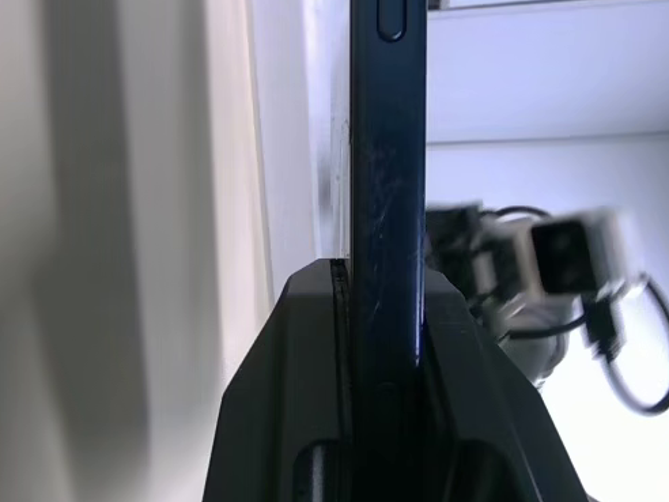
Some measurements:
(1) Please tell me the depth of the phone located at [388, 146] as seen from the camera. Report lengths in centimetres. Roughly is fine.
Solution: 7
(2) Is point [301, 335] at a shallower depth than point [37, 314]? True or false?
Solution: True
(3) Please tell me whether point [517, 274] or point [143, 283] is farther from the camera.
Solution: point [517, 274]
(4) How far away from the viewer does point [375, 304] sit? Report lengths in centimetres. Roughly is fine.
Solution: 7
